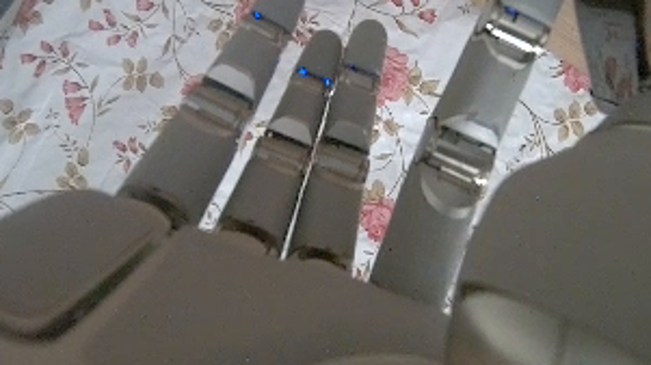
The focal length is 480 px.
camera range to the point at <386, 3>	63.9 centimeters
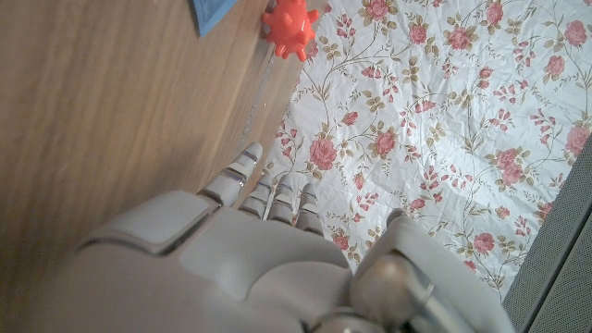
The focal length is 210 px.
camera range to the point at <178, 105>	15.7 centimeters
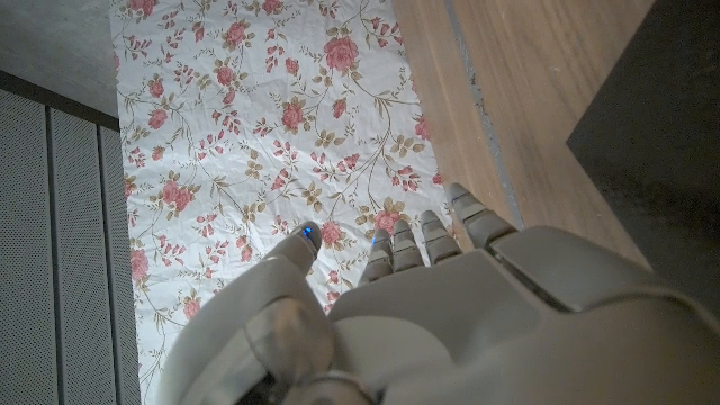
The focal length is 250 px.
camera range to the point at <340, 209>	56.1 centimeters
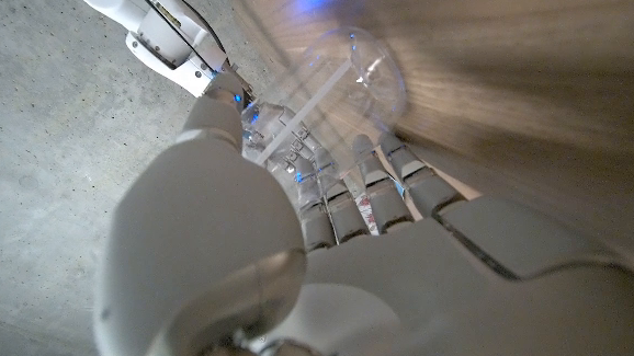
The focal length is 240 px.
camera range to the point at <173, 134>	81.9 centimeters
